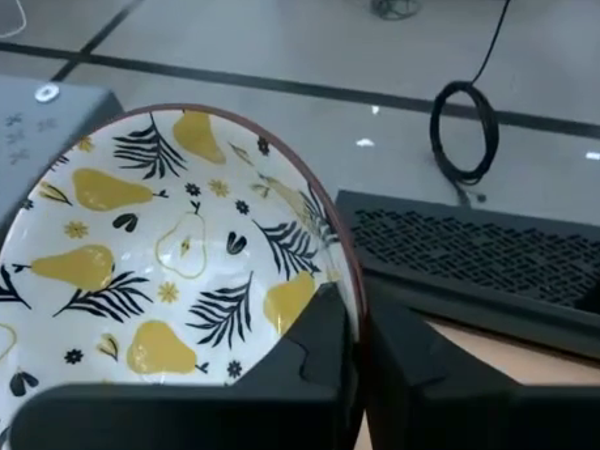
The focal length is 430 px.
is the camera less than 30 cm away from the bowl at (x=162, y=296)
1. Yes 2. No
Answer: 1
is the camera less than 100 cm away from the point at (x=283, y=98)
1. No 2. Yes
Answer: 1
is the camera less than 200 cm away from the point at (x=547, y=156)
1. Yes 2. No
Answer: 1
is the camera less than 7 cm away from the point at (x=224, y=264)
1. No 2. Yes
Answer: 1
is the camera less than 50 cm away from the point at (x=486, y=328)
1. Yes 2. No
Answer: 1
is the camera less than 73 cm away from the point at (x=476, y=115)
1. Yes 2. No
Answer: 2
